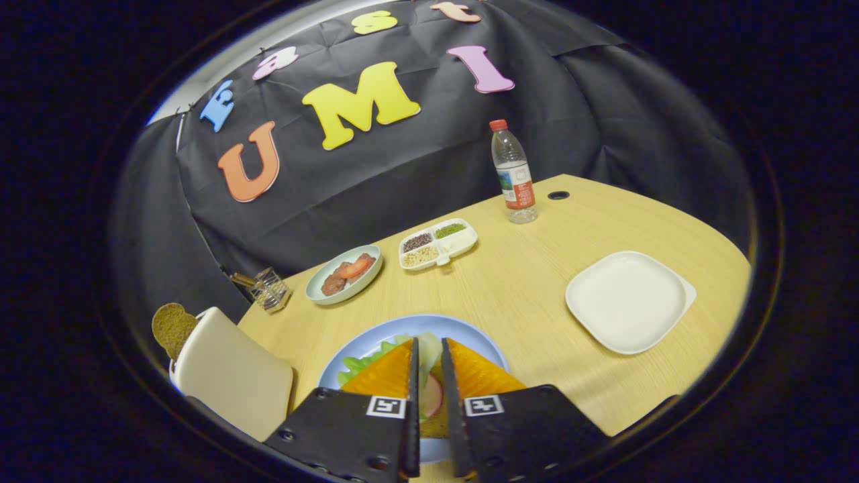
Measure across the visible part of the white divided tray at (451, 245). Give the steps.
Physical span: about 16.9 cm
Edge pixels: (399, 260), (475, 230)
Span in the image = sqrt((475 - 399)^2 + (260 - 230)^2) = 82 px
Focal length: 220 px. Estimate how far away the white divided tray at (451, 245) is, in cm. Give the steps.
Distance = focal length * physical span / span in the image = 220 * 16.9 / 82 = 45.3 cm
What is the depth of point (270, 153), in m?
0.54
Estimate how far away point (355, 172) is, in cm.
64.1
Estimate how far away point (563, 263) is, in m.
0.27
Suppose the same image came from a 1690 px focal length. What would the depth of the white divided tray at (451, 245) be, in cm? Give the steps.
Distance = focal length * physical span / span in the image = 1690 * 16.9 / 82 = 348.3 cm
